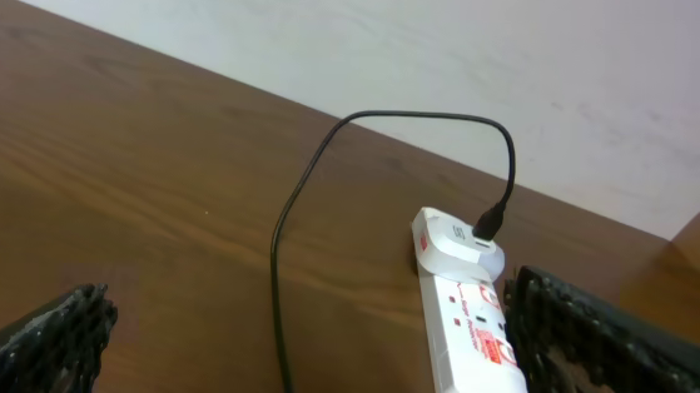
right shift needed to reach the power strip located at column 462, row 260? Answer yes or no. yes
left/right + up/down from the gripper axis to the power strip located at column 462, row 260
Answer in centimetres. right 13.5, then down 13.6
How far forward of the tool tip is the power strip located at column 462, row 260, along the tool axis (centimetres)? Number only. 19.7
